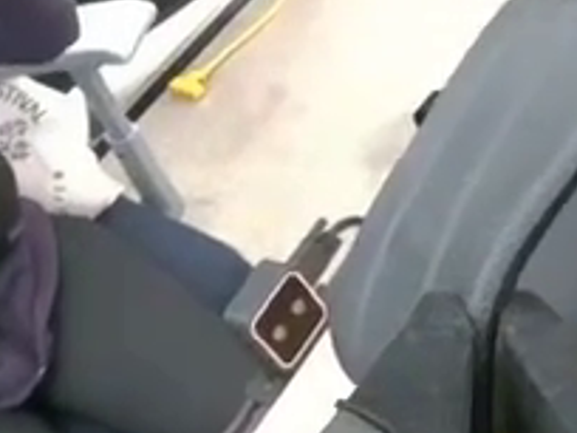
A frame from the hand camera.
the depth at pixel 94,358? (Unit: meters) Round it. Around 0.89m.
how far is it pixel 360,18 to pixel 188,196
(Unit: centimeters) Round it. Roughly 64cm.
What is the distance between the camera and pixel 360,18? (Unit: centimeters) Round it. 231cm from the camera.
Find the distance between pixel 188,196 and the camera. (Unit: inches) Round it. Its depth is about 85in.
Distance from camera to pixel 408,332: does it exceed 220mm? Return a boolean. false
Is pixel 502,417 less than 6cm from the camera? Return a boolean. false
